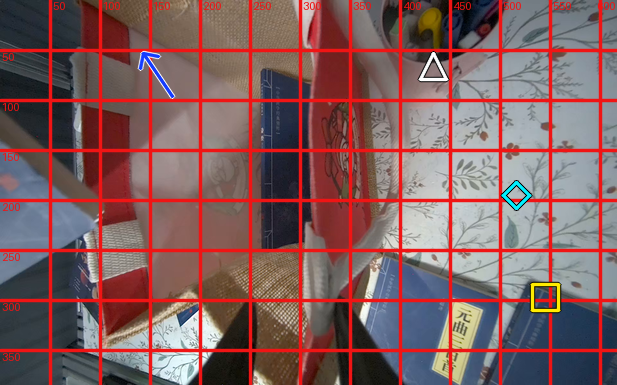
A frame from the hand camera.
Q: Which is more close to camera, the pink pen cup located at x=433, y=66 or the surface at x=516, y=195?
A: the pink pen cup located at x=433, y=66
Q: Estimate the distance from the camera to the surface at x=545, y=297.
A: 9.5 inches
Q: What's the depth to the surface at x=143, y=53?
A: 7.1 inches
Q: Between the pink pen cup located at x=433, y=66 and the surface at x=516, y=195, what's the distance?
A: 7.6 inches
